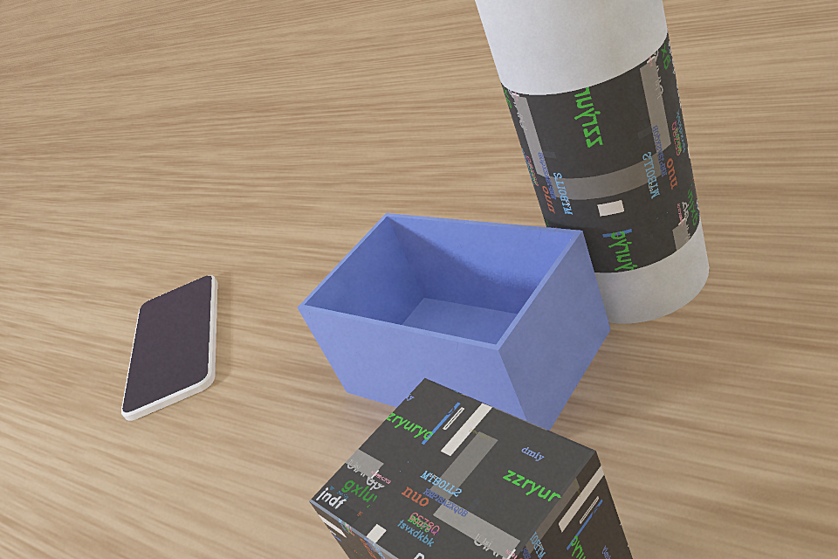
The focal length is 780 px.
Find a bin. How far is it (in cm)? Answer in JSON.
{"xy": [463, 301], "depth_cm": 52.9}
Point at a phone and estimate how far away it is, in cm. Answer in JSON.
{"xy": [172, 348], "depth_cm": 60.7}
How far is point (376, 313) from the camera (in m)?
0.52
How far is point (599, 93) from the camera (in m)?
0.38
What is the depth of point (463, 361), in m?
0.40
